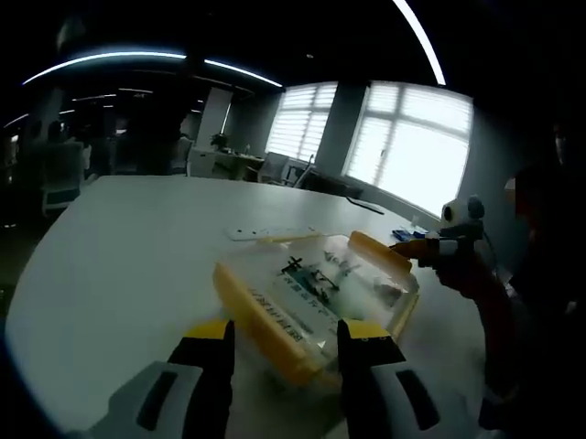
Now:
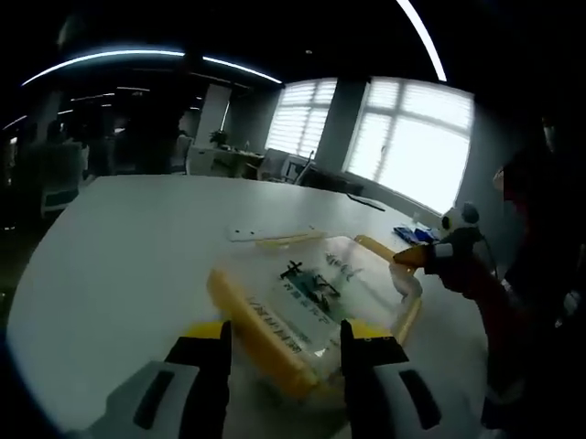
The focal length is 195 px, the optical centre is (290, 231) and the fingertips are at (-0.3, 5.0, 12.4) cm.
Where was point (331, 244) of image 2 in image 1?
[330, 242]
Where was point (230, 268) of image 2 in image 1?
[232, 263]
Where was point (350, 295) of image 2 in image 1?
[348, 290]
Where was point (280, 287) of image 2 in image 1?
[281, 281]
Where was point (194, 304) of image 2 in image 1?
[196, 300]
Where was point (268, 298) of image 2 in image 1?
[269, 291]
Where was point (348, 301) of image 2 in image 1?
[346, 295]
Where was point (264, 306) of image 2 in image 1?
[266, 298]
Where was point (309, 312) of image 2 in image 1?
[308, 304]
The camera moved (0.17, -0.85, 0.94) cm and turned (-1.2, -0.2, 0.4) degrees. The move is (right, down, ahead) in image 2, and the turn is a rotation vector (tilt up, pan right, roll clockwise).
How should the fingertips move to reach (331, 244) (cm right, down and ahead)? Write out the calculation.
In image 1: (330, 242)
Lens distortion: small
Without the rotation = (330, 242) rotated by (1.2, 0.2, -0.4) degrees = (331, 238)
Disparity in y = 238 - 244 = -6 px, too small to triangulate
Depth by eye ≈ 25.8 cm
Right of the camera ≈ 5.6 cm
Down from the camera ≈ 1.7 cm
Offset = (right, down, depth) - fingertips = (5.6, 1.7, 25.8) - (-0.3, 5.0, 12.4) = (5.9, -3.3, 13.4) cm
Between the fingers? no
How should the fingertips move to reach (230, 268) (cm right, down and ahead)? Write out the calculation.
In image 1: (232, 263)
Lens distortion: small
Without the rotation = (232, 263) rotated by (1.2, 0.2, -0.4) degrees = (233, 259)
Disparity in y = 259 - 268 = -9 px, too small to triangulate
Depth by eye ≈ 16.0 cm
Right of the camera ≈ -5.2 cm
Down from the camera ≈ 3.1 cm
Offset = (right, down, depth) - fingertips = (-5.2, 3.1, 16.0) - (-0.3, 5.0, 12.4) = (-4.9, -1.9, 3.6) cm
Between the fingers? no
